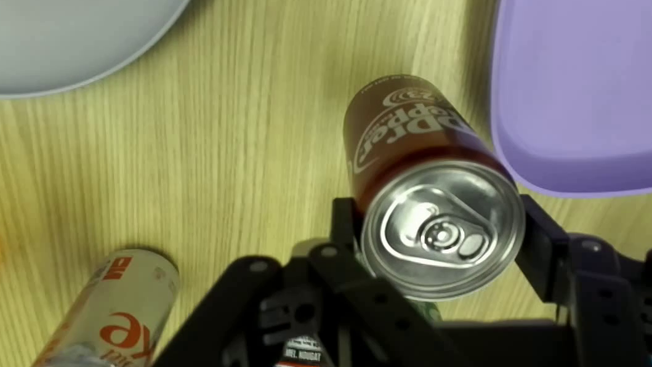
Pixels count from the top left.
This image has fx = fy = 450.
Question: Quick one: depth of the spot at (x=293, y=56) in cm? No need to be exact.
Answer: 27 cm

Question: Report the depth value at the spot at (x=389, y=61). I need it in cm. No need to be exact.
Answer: 27 cm

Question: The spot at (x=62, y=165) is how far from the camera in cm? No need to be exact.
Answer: 30 cm

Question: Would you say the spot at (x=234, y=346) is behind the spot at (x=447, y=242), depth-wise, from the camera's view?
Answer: no

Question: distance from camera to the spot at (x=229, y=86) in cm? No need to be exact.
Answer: 28 cm

